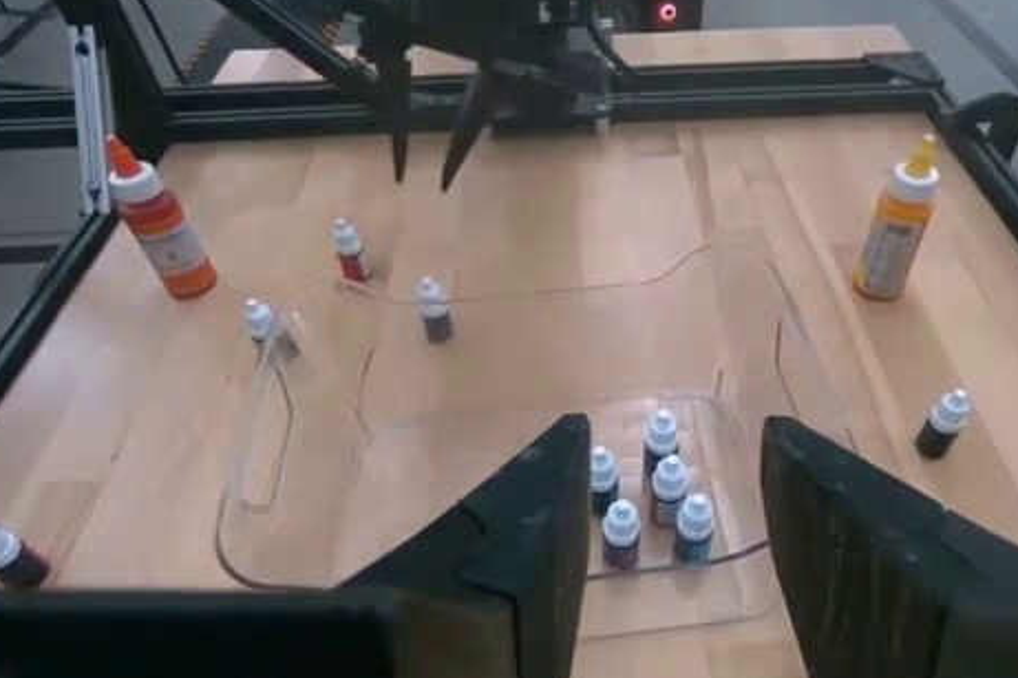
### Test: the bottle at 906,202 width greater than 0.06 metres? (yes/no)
No

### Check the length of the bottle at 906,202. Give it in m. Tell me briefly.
From one end to the other, the bottle at 906,202 is roughly 0.116 metres.

